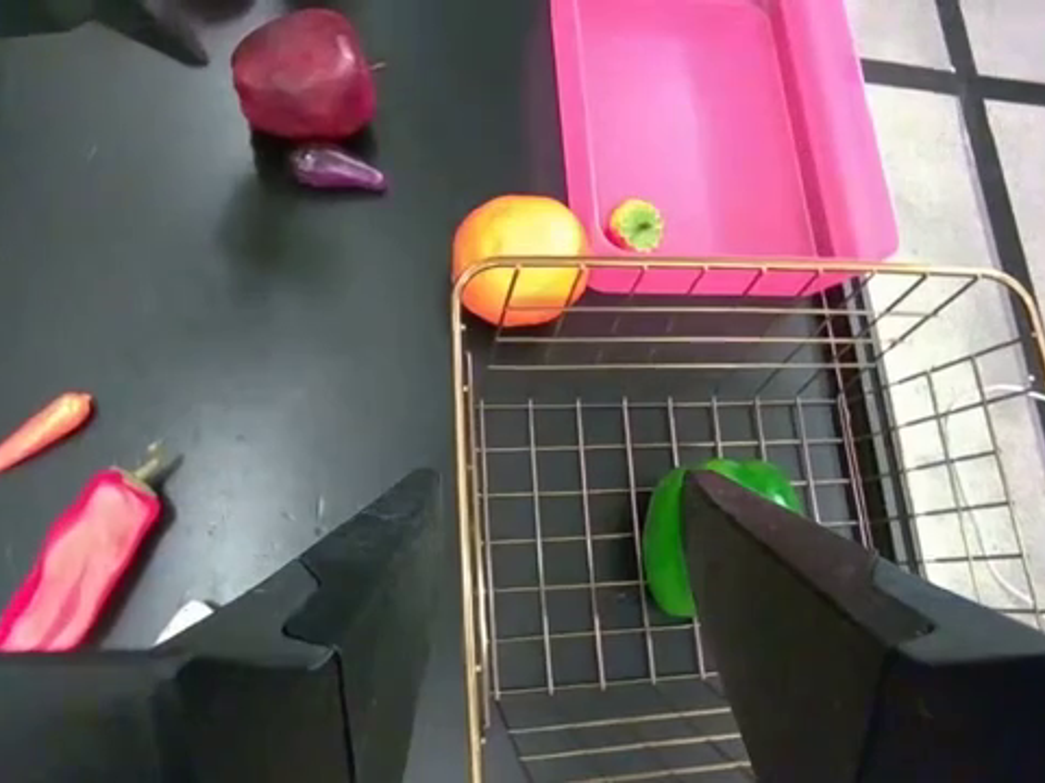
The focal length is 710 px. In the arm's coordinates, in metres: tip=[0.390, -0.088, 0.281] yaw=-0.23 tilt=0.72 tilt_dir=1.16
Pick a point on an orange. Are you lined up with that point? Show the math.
Orange: at (519, 225)
Where the gripper would land if it went straight down: (445, 603)
Offset right in the picture ~ 0.025 m
Offset up in the picture ~ 0.182 m
Picture right, in the arm's axes = (cos(yaw), sin(yaw)) = (cos(-0.23), sin(-0.23)) = (0.974, -0.228)
Picture up, in the arm's axes = (-sin(yaw), cos(yaw)) = (0.228, 0.974)
Move = offset right * picture right + offset up * picture up = 0.025 * (0.974, -0.228) + 0.182 * (0.228, 0.974) = (0.066, 0.172) m
Goal = tip + move = (0.390, -0.088) + (0.066, 0.172) = (0.456, 0.084) m
Length of the move = sqrt(0.066**2 + 0.172**2) = 0.184 m
Lined up (within 0.02 m)? 0.184 >= 0.02, so no
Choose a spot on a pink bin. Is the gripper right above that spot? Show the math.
Pink bin: at (717, 127)
Where the gripper would land if it went straight down: (445, 603)
Offset right in the picture ~ 0.174 m
Offset up in the picture ~ 0.317 m
Picture right, in the arm's axes = (cos(yaw), sin(yaw)) = (cos(-0.23), sin(-0.23)) = (0.974, -0.228)
Picture up, in the arm's axes = (-sin(yaw), cos(yaw)) = (0.228, 0.974)
Move = offset right * picture right + offset up * picture up = 0.174 * (0.974, -0.228) + 0.317 * (0.228, 0.974) = (0.242, 0.269) m
Goal = tip + move = (0.390, -0.088) + (0.242, 0.269) = (0.632, 0.181) m
Length of the move = sqrt(0.242**2 + 0.269**2) = 0.362 m
Lined up (within 0.02 m)? 0.362 >= 0.02, so no
